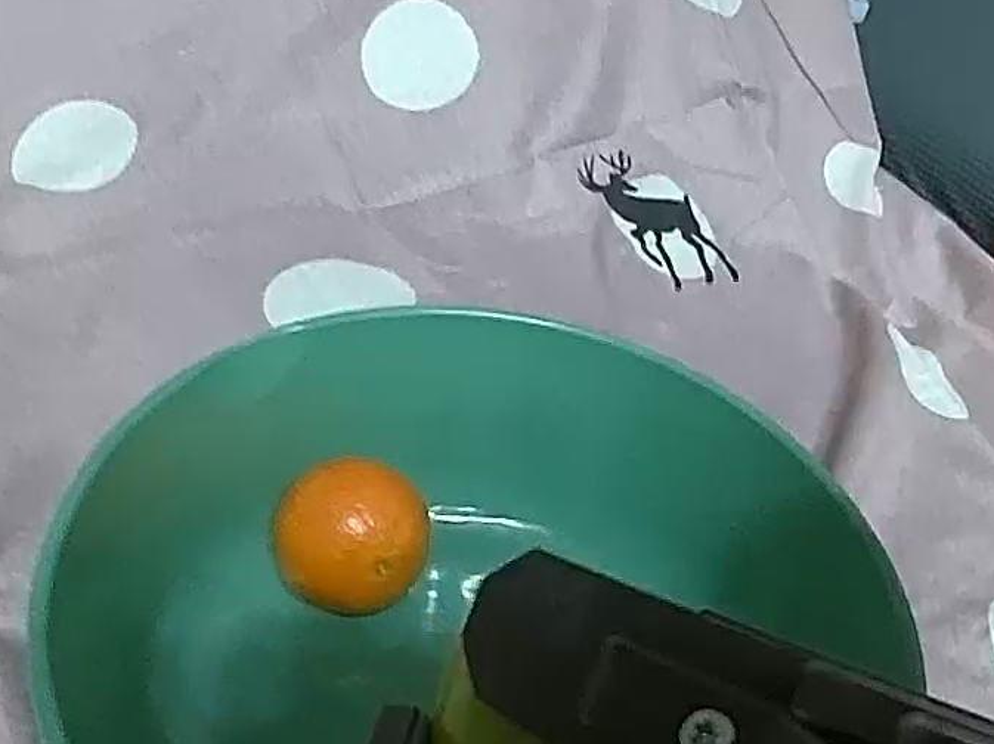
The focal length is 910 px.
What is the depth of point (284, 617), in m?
0.261
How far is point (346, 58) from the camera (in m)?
0.448
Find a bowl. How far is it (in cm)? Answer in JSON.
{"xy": [198, 704], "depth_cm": 23.2}
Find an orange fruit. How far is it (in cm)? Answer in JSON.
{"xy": [346, 538], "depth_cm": 25.0}
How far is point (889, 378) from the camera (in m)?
0.435
